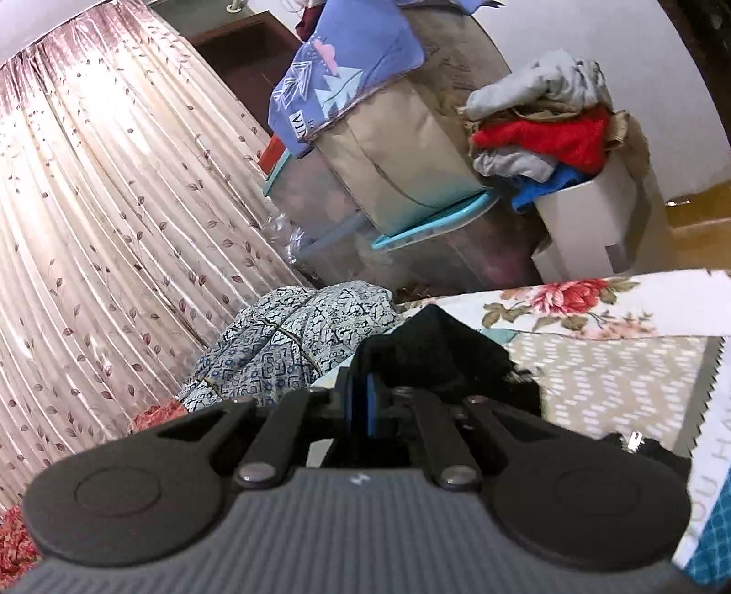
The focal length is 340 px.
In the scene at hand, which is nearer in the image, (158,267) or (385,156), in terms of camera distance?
(385,156)

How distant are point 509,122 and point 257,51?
175.2 cm

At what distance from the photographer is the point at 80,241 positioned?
3.300ft

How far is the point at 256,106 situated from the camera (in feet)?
4.751

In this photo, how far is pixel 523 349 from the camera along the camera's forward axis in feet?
1.259

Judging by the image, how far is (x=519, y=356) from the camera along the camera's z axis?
0.379 m

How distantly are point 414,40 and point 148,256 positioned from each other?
1.185 m

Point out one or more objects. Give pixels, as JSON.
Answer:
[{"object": "cloth", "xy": [717, 461]}]

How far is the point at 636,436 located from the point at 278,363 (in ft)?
2.298

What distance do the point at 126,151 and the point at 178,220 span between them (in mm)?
416

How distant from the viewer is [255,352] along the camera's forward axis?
31.34 inches

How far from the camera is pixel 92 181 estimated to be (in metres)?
1.028

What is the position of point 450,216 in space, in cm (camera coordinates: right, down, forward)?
(16.2, -13.5, 57.4)

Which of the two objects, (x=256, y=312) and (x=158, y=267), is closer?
(x=256, y=312)

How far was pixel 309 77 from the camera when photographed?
0.589 m

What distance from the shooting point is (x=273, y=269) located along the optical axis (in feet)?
4.529

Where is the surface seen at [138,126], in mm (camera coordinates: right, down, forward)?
(-951, -725, 1126)

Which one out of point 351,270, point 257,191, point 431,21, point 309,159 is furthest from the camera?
point 257,191
